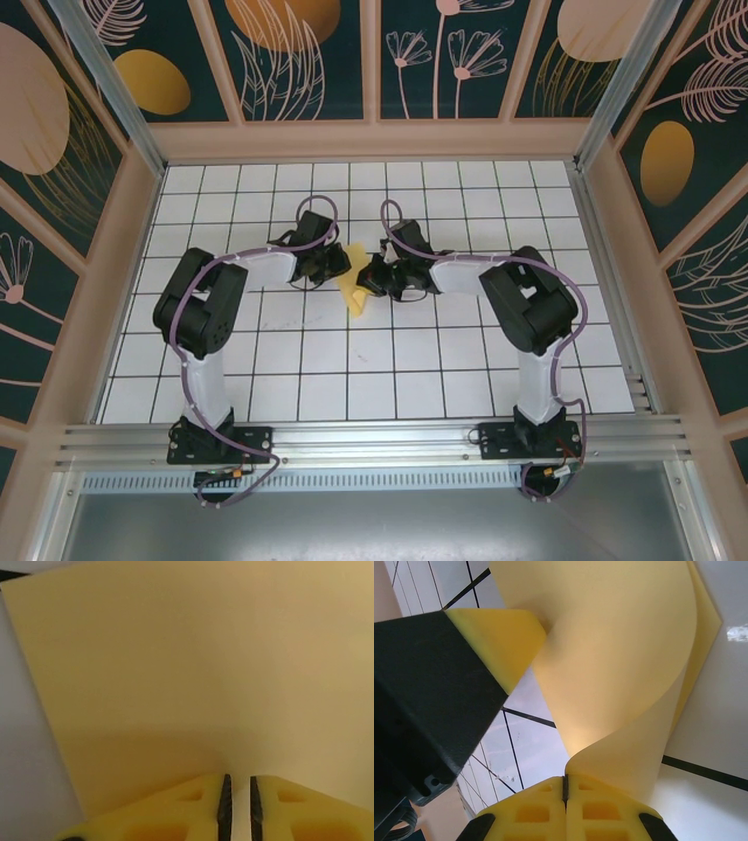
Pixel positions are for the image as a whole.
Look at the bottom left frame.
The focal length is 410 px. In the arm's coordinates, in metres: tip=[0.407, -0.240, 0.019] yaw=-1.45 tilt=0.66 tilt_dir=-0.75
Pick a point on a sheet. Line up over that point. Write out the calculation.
Sheet: pixel (217, 662)
Spot straight below the gripper: (224, 781)
Offset right in the image ≈ -0.002 m
Offset up in the image ≈ 0.030 m
Image right, in the arm's axes = (cos(yaw), sin(yaw)) = (cos(-1.45), sin(-1.45)) = (0.121, -0.993)
Image up, in the arm's axes = (-sin(yaw), cos(yaw)) = (0.993, 0.121)
Move = offset right × image right + offset up × image up = -0.002 × (0.121, -0.993) + 0.030 × (0.993, 0.121) = (0.030, 0.006) m
Target = tip + move = (0.407, -0.240) + (0.030, 0.006) = (0.437, -0.234) m
Length of the move = √(0.030² + 0.006²) = 0.031 m
Lined up to begin with (within 0.02 m)? 0.031 ≥ 0.02, so no
